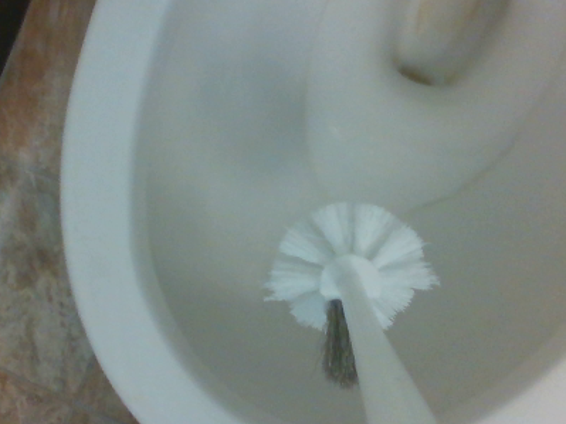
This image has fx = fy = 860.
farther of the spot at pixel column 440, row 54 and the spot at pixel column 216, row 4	the spot at pixel column 440, row 54
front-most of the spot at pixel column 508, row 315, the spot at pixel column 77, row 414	the spot at pixel column 508, row 315
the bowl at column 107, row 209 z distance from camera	17.9 inches
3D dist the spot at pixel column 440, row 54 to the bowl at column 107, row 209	11.8 inches
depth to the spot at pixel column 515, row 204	21.6 inches
